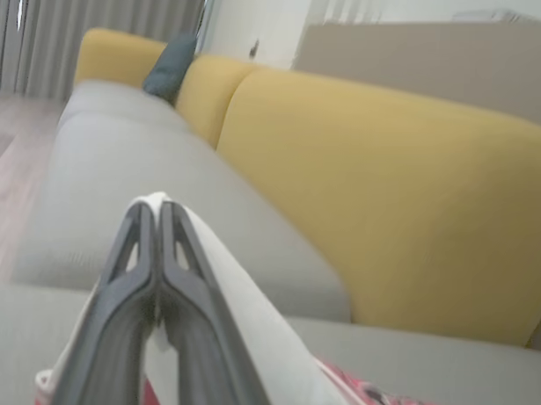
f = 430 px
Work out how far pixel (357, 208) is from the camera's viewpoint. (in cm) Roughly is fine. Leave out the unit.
92
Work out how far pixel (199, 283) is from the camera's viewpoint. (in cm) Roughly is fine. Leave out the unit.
8
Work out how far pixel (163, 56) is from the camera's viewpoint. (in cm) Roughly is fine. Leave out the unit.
253
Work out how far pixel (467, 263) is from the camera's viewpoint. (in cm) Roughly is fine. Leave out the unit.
78
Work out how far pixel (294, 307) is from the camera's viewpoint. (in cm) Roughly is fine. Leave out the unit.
74
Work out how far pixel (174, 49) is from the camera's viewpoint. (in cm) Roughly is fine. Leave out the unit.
244
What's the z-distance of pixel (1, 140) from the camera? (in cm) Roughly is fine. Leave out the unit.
200
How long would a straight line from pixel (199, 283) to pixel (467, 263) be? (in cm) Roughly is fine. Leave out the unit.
77
